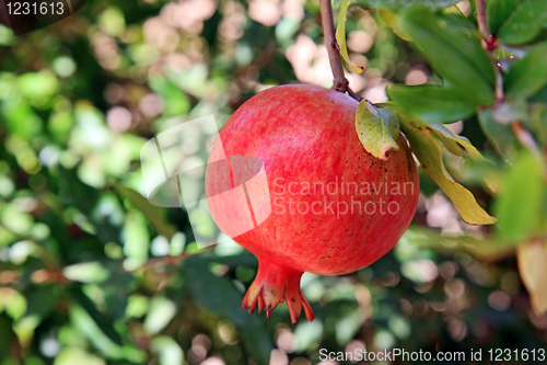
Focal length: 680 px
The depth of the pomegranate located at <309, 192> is 249 millimeters.
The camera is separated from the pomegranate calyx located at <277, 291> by 295 millimeters.
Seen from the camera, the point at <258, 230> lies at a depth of 264 millimeters.
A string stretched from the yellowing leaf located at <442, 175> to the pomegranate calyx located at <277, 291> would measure 86 millimeters.
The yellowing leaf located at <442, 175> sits 265 millimeters from the camera.
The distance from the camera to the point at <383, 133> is 242 millimeters.
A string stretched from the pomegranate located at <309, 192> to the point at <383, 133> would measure 34 millimeters.
